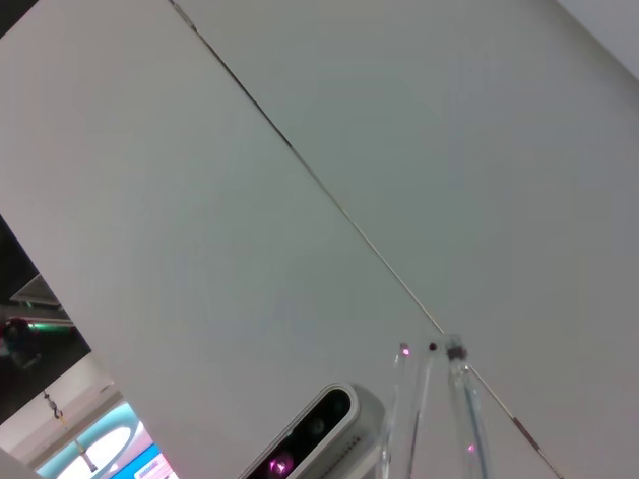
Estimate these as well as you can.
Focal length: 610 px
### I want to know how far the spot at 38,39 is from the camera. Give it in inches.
Approximately 31.9 inches.

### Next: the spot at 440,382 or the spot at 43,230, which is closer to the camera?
The spot at 440,382.

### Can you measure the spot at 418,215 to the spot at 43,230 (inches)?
Approximately 18.7 inches.

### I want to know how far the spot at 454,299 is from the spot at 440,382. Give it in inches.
Approximately 3.7 inches.

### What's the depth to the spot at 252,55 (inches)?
Approximately 29.7 inches.

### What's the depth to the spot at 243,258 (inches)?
Approximately 29.1 inches.

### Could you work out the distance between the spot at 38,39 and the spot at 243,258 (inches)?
Approximately 15.8 inches.

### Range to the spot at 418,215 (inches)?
Approximately 27.7 inches.

